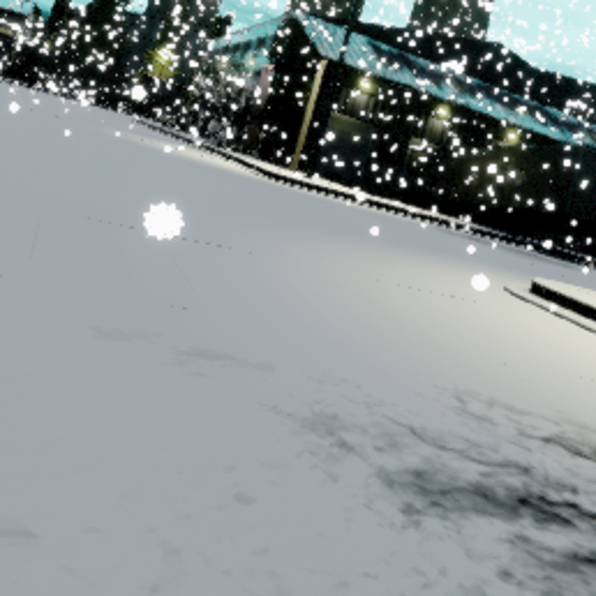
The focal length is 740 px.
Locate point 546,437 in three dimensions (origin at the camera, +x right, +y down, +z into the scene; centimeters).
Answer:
(140, 78, 399)

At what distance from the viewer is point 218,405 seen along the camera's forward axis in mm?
3351

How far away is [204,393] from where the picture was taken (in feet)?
11.2

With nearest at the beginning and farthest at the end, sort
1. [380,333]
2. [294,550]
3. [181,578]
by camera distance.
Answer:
[181,578] < [294,550] < [380,333]

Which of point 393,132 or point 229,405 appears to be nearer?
point 229,405

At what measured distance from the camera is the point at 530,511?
2955 mm

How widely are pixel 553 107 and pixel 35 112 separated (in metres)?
30.0

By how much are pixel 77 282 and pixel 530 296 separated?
7.40 meters

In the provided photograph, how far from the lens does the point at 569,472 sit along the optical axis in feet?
11.7

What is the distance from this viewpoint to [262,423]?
128 inches

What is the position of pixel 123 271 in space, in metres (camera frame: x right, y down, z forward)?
(-1.18, -0.21, 5.54)

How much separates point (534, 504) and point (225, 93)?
171ft

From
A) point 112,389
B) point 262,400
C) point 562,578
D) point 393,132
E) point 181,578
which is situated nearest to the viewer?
point 181,578

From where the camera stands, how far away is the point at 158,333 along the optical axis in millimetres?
4226

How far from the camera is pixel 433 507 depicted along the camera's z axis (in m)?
2.81

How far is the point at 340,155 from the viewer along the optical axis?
41.0m

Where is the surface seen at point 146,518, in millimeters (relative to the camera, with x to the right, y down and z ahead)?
(-414, 634, 2311)

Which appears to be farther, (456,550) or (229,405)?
(229,405)

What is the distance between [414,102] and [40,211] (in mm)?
36572

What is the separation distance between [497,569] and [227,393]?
1.52 metres

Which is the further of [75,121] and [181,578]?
[75,121]

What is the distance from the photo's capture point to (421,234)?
19.4 metres

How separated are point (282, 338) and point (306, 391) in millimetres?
961
